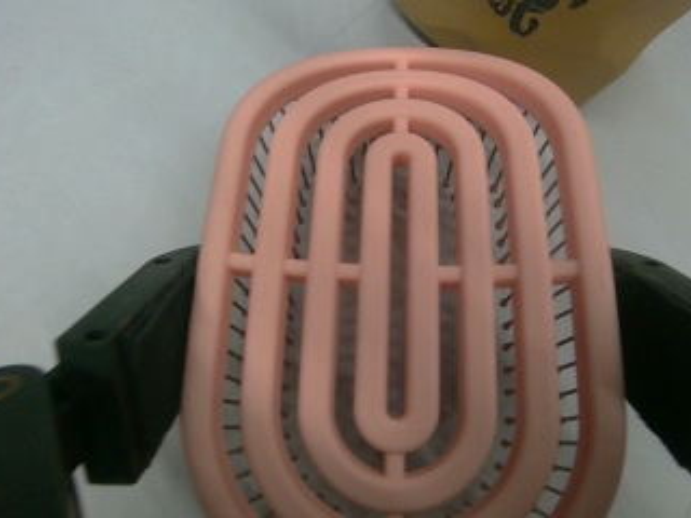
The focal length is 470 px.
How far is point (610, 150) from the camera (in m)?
0.14
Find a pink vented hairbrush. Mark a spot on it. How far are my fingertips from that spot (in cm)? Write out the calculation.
Where the fingertips would meet: at (396, 286), depth: about 11.2 cm
Pink vented hairbrush: at (396, 154), depth: about 8.5 cm
Ahead = object depth - fingertip depth = 8.5 - 11.2 = -2.7 cm
Right of the fingertips: about -0.2 cm
Down from the fingertips: about -2.5 cm
Straight-line distance = sqrt(ahead^2 + right^2 + down^2) = sqrt((-2.7)^2 + (-0.2)^2 + (-2.5)^2) = 3.7 cm
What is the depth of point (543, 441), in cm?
6.7
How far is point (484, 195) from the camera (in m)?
0.08
